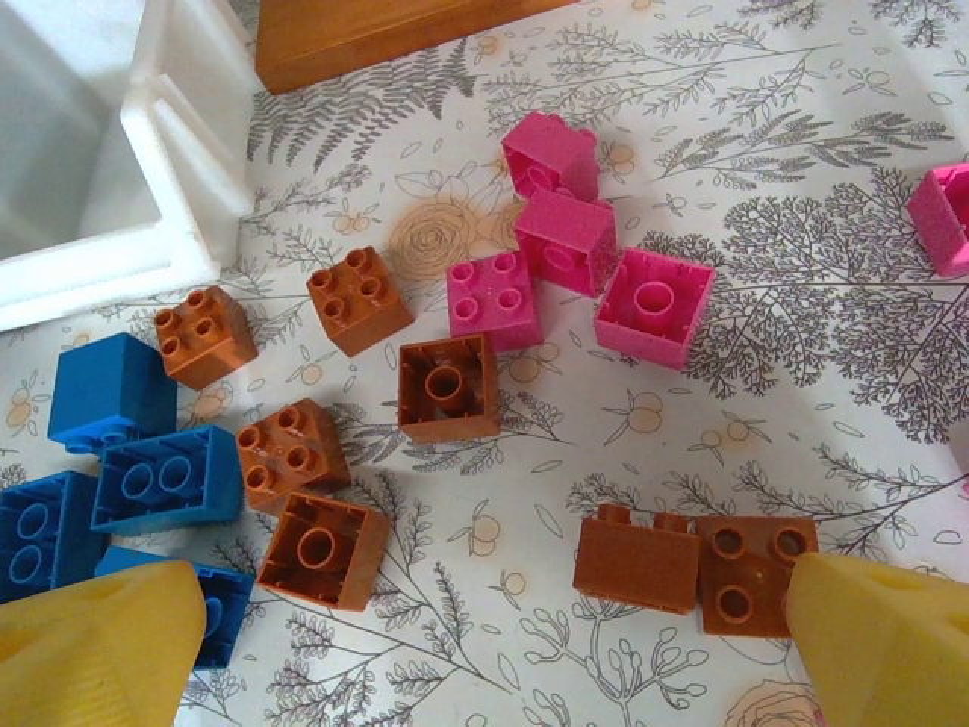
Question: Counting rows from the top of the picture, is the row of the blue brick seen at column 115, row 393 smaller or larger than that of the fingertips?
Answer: smaller

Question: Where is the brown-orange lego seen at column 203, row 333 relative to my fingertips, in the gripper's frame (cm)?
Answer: left by 12; down by 2; forward by 16

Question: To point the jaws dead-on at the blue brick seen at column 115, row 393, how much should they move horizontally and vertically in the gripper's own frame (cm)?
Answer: left by 14; down by 3

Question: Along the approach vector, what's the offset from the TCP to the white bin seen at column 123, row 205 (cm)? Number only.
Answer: 25

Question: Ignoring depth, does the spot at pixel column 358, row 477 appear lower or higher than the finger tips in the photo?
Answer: higher

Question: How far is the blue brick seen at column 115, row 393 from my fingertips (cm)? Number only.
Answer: 20

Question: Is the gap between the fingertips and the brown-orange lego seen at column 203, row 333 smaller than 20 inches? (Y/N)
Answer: Y

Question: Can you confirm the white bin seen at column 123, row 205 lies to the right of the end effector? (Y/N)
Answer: N

